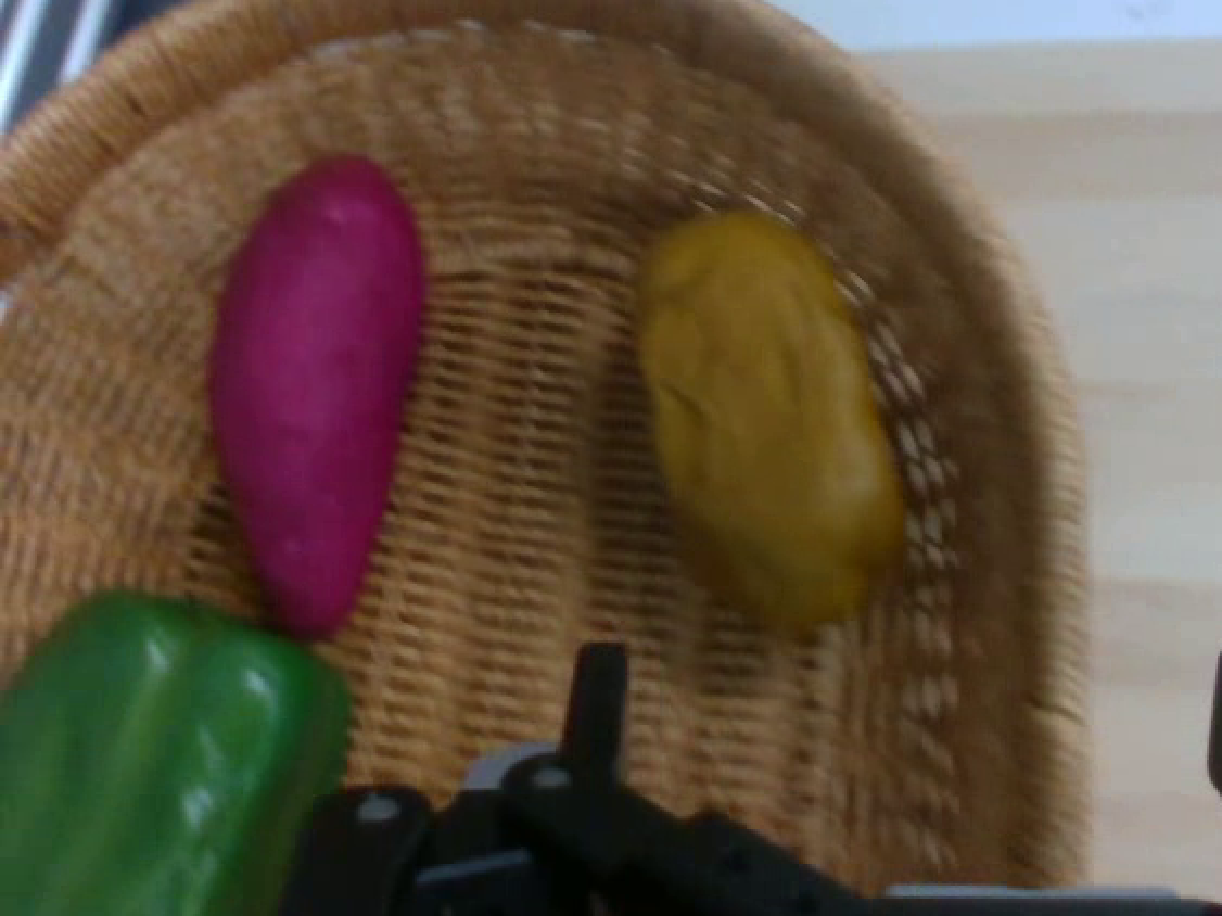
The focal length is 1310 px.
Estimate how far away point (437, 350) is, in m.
0.34
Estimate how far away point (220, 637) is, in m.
0.28
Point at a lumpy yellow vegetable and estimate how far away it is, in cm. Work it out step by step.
Pixel: (773, 448)
Edge pixels: (714, 214), (820, 627)
Span in pixels = √((820 - 714)² + (627 - 214)²) = 426 px
Real span ≈ 9.0 cm
Distance = focal length × real span / span in pixels = 1310 × 9.0 / 426 = 27.7 cm
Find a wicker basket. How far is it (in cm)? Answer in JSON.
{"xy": [561, 98], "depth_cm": 32.1}
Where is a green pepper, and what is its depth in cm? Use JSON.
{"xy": [176, 739], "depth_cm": 26.4}
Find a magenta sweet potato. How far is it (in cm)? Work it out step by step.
Pixel: (320, 317)
Edge pixels: (267, 585), (353, 160)
Span in pixels = √((353 - 267)² + (585 - 160)²) = 434 px
Real span ≈ 10.4 cm
Distance = focal length × real span / span in pixels = 1310 × 10.4 / 434 = 31.4 cm
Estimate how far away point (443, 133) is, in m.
0.34
